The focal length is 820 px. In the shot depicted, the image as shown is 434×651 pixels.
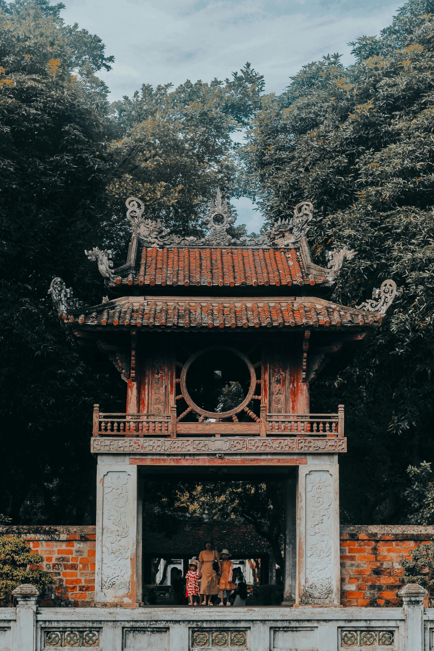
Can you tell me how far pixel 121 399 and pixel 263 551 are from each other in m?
12.1

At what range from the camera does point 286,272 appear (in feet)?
68.3

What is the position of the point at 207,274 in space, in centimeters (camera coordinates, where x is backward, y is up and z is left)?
(-2067, 129, 24)

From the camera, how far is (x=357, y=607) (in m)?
18.4

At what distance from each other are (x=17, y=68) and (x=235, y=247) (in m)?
11.8

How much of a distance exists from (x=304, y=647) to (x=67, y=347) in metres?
14.6

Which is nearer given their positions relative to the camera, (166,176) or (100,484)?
(100,484)

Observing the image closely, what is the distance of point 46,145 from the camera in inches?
1085

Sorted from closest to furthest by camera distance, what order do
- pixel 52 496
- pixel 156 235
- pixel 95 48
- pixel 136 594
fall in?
pixel 136 594, pixel 156 235, pixel 52 496, pixel 95 48

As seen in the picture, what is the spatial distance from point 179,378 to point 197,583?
4.93 m

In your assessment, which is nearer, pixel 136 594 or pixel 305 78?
pixel 136 594

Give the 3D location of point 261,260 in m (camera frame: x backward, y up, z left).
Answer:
(-21.64, 1.70, -1.18)

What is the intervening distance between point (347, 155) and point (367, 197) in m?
2.68

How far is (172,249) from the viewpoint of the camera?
22312 millimetres

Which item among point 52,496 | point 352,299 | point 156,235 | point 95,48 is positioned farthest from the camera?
point 95,48

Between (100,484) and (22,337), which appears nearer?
(100,484)

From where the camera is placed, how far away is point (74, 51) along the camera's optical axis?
4191 cm

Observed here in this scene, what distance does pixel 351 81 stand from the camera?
1229 inches

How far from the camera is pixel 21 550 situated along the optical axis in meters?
18.3

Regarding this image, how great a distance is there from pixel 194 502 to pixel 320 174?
18.6 m

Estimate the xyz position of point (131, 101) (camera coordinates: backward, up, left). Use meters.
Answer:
(-40.84, 11.11, 4.26)

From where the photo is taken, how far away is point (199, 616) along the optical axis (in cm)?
1395

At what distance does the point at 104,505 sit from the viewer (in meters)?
18.3
